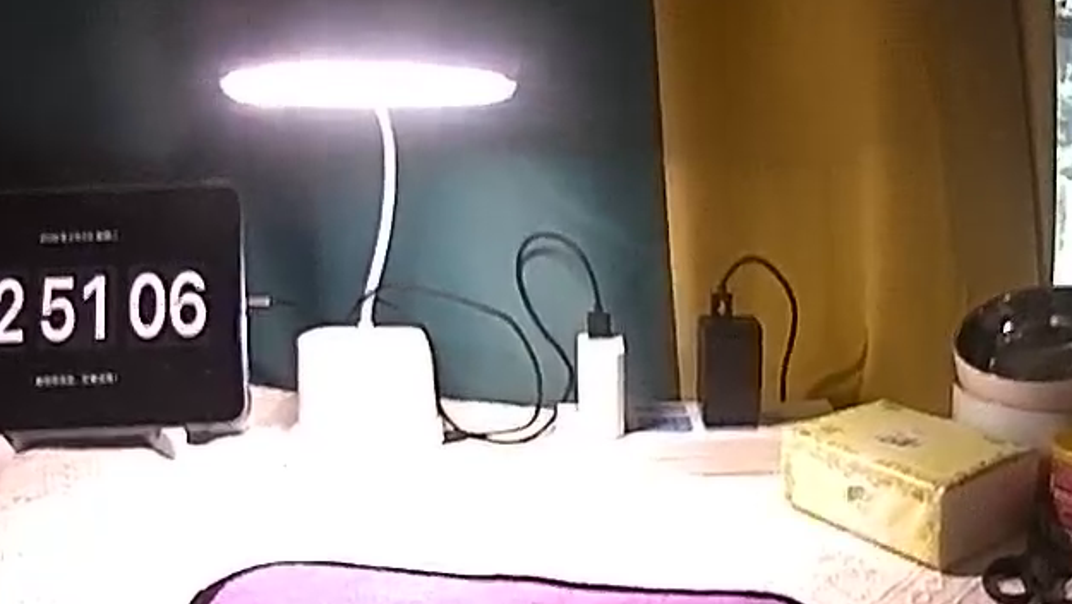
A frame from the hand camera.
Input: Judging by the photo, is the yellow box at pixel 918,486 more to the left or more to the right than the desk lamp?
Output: right
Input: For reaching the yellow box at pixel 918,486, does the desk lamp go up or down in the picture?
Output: down
